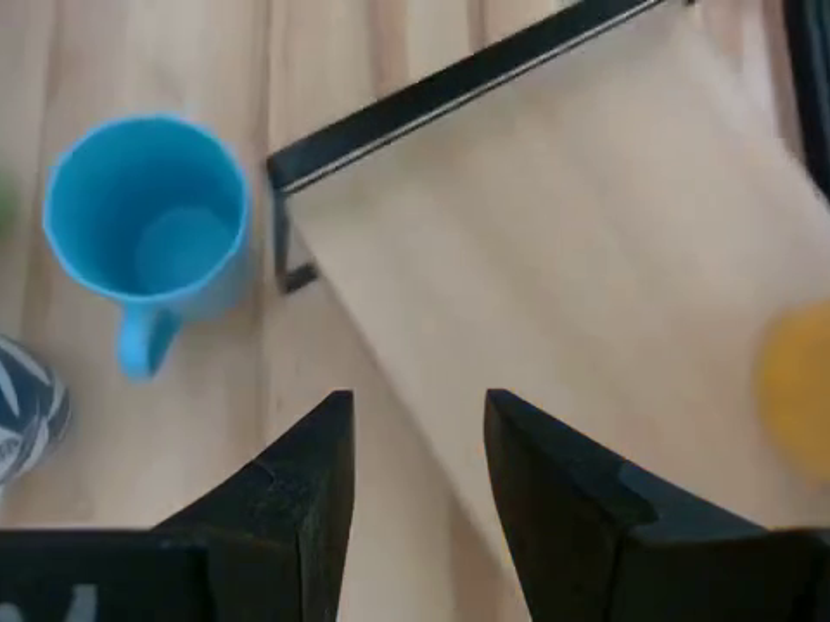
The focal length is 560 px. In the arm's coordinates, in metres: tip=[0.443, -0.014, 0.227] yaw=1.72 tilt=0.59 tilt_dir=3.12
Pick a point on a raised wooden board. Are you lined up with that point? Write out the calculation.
Raised wooden board: at (585, 225)
Spot straight below the gripper: (374, 422)
Gap right in the picture ~ 0.082 m
Gap up in the picture ~ 0.075 m
Picture right, in the arm's axes = (cos(yaw), sin(yaw)) = (cos(1.72), sin(1.72)) = (-0.149, 0.989)
Picture up, in the arm's axes = (-sin(yaw), cos(yaw)) = (-0.989, -0.149)
Move = gap right * picture right + gap up * picture up = 0.082 * (-0.149, 0.989) + 0.075 * (-0.989, -0.149) = (-0.086, 0.070) m
Target = tip + move = (0.443, -0.014) + (-0.086, 0.070) = (0.357, 0.056) m
Distance to move = sqrt((-0.086)**2 + 0.070**2) = 0.111 m
Lined up (within 0.02 m)? 0.111 >= 0.02, so no
